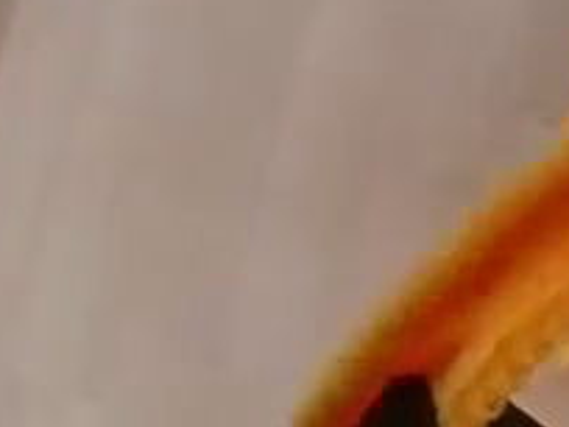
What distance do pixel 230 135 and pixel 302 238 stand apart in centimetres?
5.9

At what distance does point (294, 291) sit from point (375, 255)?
3.9 centimetres

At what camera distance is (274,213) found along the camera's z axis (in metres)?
0.404

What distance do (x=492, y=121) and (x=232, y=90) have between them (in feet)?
0.389

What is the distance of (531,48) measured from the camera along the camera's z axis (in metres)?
0.407

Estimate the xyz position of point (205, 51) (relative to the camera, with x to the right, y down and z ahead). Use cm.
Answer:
(-3.6, -7.4, 42.7)

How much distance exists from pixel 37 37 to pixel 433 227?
8.17 inches

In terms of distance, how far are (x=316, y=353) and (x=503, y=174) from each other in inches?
4.45

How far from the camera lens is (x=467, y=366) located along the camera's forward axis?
0.320ft

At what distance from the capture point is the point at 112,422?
0.392 meters

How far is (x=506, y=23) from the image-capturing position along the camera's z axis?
41.1 centimetres

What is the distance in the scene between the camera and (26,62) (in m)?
0.438

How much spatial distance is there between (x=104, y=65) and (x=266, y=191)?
0.324 feet

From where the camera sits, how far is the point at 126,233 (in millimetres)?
412

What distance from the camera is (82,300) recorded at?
40.7cm

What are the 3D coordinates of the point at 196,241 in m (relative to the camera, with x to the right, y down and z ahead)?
(-0.038, 0.013, 0.406)

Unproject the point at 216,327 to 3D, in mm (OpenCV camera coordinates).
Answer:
(-29, 50, 396)

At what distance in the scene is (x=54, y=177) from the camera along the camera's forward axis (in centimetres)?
42.3
